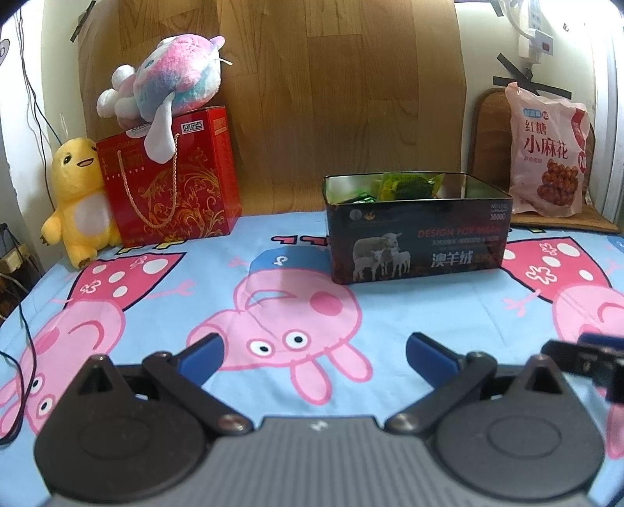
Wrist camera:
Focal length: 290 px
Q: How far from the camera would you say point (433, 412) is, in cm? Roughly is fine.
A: About 6 centimetres from the camera.
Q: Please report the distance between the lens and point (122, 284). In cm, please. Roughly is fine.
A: Depth: 33 centimetres.
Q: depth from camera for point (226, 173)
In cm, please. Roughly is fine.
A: Looks like 43 centimetres.
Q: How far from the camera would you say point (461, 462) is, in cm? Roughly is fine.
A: 4 centimetres or so.
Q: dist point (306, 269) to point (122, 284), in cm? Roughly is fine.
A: 25 centimetres
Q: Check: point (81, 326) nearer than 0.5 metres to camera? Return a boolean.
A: True
